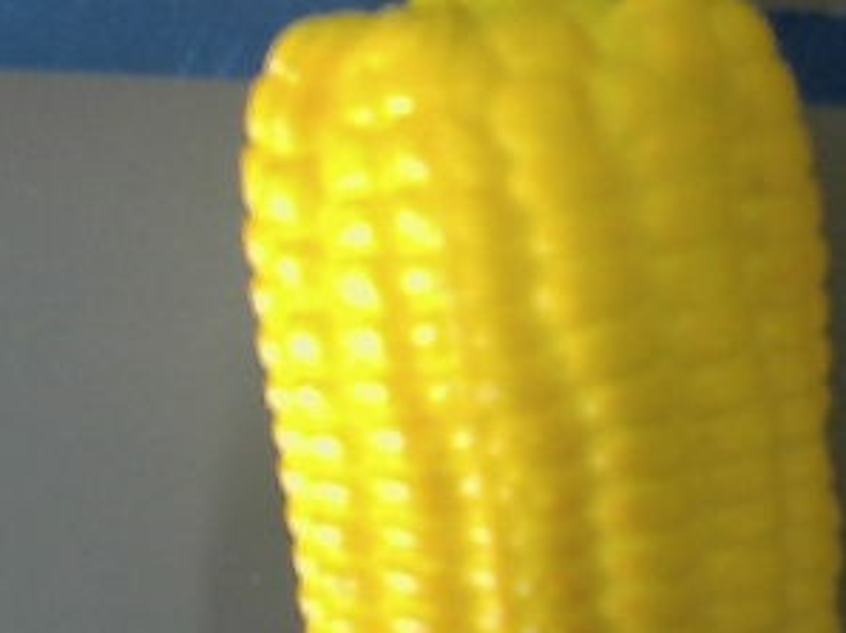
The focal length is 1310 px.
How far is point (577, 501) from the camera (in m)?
0.108
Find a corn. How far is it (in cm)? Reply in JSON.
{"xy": [540, 256], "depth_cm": 10.4}
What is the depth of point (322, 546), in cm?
11.6
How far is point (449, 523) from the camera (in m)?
0.110
